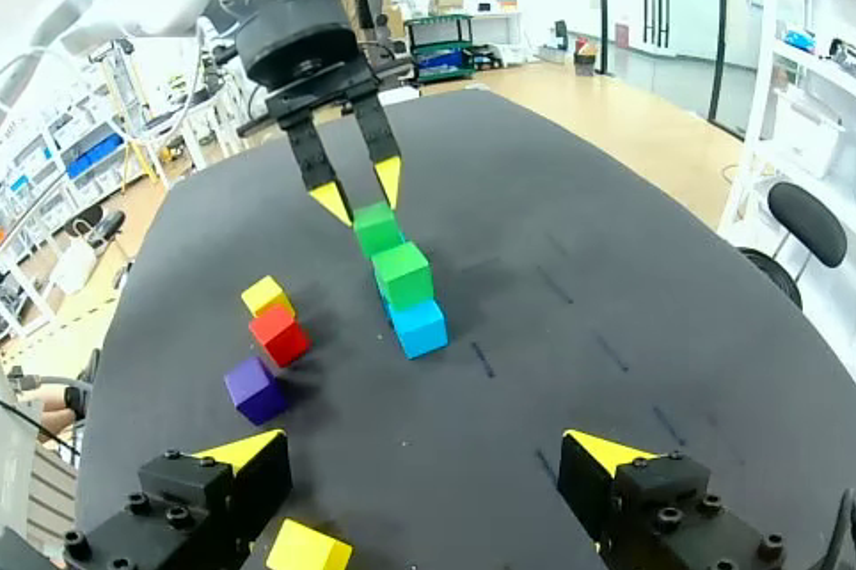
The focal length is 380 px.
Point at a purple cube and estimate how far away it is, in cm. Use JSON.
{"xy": [254, 393], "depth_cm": 21.5}
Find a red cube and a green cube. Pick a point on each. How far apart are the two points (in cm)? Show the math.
Red cube: at (274, 327), depth: about 25.2 cm
Green cube: at (404, 281), depth: about 23.4 cm
Gap across the image: about 10.1 cm
Depth gap = 25.2 - 23.4 = 1.8 cm
Total distance = sqrt(gap across the image^2 + depth gap^2) = sqrt(10.1^2 + 1.8^2) = 10.3 cm
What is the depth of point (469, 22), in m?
3.328
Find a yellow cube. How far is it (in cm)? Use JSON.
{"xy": [306, 556], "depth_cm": 14.4}
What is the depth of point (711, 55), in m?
2.076
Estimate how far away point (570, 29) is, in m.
3.579
